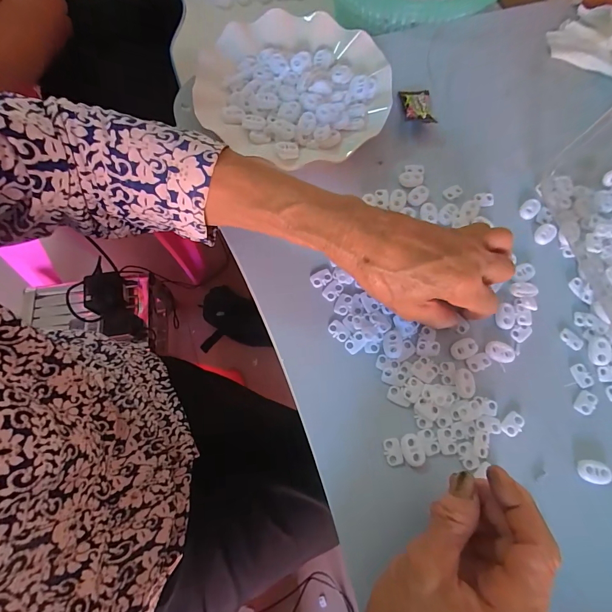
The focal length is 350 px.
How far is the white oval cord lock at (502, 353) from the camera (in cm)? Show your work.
Edge pixels: (485, 346), (514, 359)
Actual size ≈ 2.5 cm
Size in the image = √((514 − 485)² + (359 − 346)²) = 32 px
Distance from the camera = focal length × actual size ÷ size in the image = 350 × 2.5 ÷ 32 = 27.3 cm
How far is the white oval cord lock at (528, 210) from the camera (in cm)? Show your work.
Edge pixels: (519, 209), (540, 209)
Actual size ≈ 2.0 cm
Size in the image = 540 − 519 = 21 px
Distance from the camera = focal length × actual size ÷ size in the image = 350 × 2.0 ÷ 21 = 33.3 cm
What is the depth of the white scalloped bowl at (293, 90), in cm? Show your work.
Edge pixels: (192, 91), (392, 91)
Actual size ≈ 19.6 cm
Size in the image = 392 − 192 = 200 px
Distance from the camera = focal length × actual size ÷ size in the image = 350 × 19.6 ÷ 200 = 34.3 cm
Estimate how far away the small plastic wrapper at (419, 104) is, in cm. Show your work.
Edge pixels: (398, 92), (436, 122)
Actual size ≈ 4.8 cm
Size in the image = √((436 − 398)² + (122 − 92)²) = 48 px
Distance from the camera = focal length × actual size ÷ size in the image = 350 × 4.8 ÷ 48 = 35.0 cm
